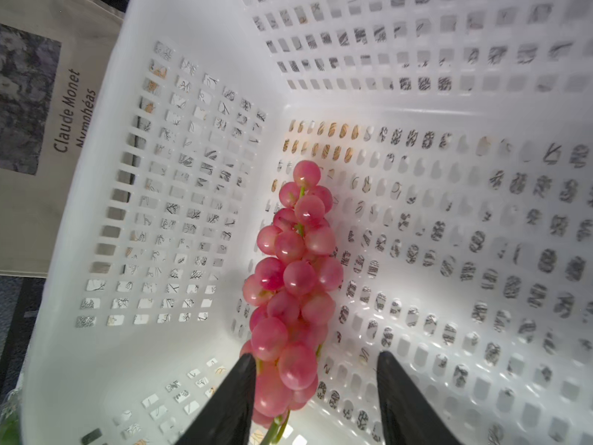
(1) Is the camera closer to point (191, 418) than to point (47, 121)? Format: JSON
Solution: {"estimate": true}
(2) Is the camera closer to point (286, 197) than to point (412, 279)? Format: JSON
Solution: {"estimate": false}
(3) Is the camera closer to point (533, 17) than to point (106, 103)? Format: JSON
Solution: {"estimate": true}
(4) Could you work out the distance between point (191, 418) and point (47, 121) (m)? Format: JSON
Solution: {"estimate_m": 0.337}
